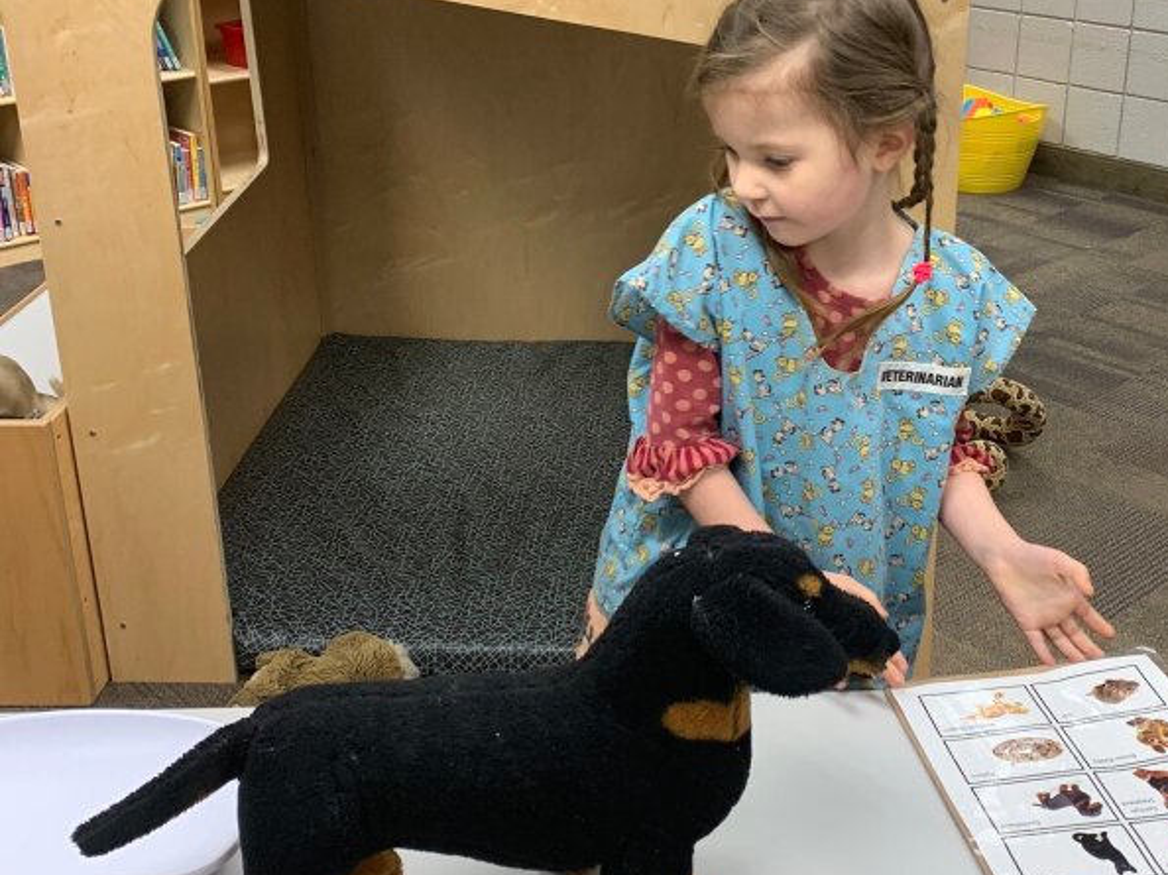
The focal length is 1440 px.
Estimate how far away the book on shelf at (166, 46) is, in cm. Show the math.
Opposite edges: (157, 19), (175, 72)
Real size ≈ 14.0 cm
Apparent size = sqrt((175 - 157)^2 + (72 - 19)^2) = 56 px
Depth = focal length * real size / apparent size = 1440 * 14.0 / 56 = 360.0 cm
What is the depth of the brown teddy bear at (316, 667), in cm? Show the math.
Opposite edges: (232, 700), (418, 668)
Real size ≈ 20.4 cm
Apparent size = sqrt((418 - 232)^2 + (700 - 668)^2) = 189 px
Depth = focal length * real size / apparent size = 1440 * 20.4 / 189 = 155.4 cm
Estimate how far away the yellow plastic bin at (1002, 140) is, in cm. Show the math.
Opposite edges: (996, 92), (996, 195)
Real size ≈ 30.6 cm
Apparent size = 195 - 92 = 103 px
Depth = focal length * real size / apparent size = 1440 * 30.6 / 103 = 427.8 cm
